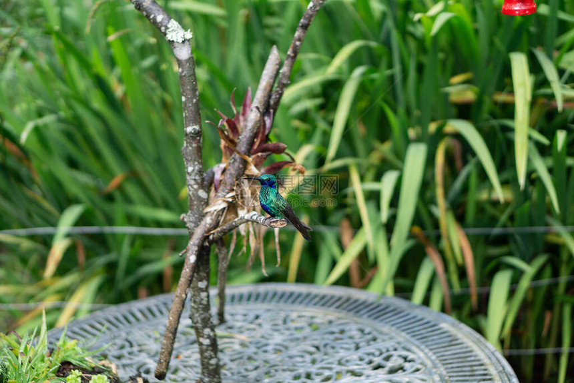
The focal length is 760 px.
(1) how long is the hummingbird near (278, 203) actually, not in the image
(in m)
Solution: 0.111 meters
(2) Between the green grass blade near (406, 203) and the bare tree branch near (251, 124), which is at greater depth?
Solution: the green grass blade
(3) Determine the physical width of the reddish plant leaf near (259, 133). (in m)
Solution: 0.014 meters
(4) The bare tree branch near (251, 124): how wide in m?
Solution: 0.019 meters
